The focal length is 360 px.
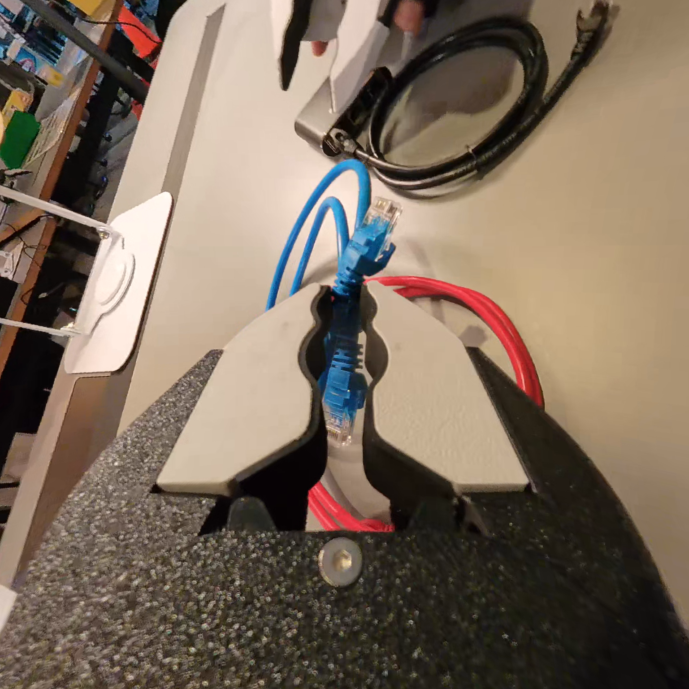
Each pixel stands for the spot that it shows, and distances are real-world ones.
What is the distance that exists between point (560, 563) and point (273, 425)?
0.172 feet

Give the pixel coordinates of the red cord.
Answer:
(496, 314)

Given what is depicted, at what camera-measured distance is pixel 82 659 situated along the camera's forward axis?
0.146ft

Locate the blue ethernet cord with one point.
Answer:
(348, 332)

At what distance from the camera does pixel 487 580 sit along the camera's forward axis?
5.1 centimetres

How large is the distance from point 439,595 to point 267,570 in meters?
0.02

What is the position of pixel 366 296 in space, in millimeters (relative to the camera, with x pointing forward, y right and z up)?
(117, 7, 16)

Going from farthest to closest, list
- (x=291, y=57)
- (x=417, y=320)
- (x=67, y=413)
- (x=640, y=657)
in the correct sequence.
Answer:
(x=67, y=413) > (x=291, y=57) > (x=417, y=320) > (x=640, y=657)

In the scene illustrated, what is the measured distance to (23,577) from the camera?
38.5 centimetres

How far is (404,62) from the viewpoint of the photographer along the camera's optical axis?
0.27 metres

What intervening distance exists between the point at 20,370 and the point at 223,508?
5.666 ft

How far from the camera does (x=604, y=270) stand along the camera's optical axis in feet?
0.54

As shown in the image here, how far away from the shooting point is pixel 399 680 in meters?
0.04

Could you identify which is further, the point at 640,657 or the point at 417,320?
the point at 417,320

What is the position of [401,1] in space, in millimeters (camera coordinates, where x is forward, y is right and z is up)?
(193, 34, 200)

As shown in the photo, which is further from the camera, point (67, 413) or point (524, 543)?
point (67, 413)

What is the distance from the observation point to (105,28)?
1.55m

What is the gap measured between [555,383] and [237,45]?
0.55 meters

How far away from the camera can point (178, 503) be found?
2.48 inches
